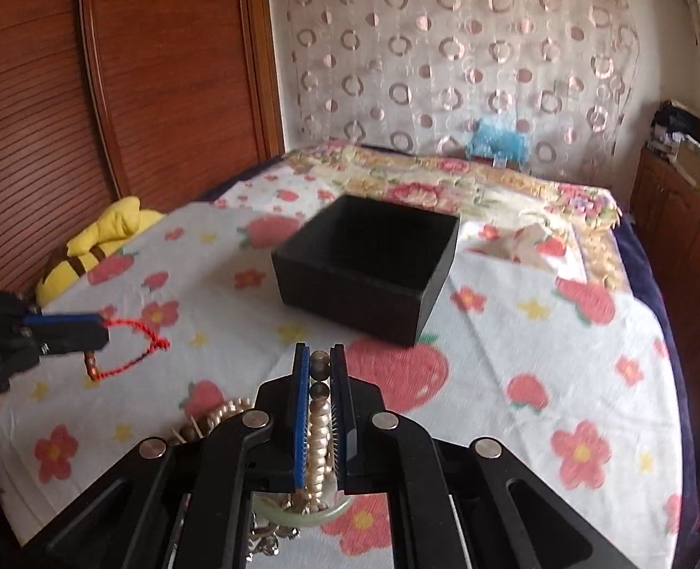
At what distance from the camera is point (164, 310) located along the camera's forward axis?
0.296m

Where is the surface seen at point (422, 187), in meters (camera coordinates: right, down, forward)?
(0.272, -0.358, 1.179)

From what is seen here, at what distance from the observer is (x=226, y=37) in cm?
93.7

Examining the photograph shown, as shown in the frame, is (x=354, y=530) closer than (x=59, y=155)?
Yes

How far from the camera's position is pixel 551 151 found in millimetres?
1608

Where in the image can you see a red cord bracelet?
(136,349)

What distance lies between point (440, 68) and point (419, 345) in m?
1.963

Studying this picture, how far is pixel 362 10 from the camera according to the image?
1.526 m

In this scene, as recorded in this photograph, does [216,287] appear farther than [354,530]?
Yes

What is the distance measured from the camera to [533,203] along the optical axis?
1.066 m

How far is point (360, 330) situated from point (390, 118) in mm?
2019

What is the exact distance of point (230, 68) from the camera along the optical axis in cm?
102.2

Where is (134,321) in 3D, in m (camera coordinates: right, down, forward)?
(-0.216, 0.040, 0.283)

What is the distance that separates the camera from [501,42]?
1377mm

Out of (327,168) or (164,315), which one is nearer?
(164,315)

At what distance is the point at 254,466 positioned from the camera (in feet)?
0.222

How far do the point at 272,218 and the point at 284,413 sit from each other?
38.0 cm

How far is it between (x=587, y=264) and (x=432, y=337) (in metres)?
0.822
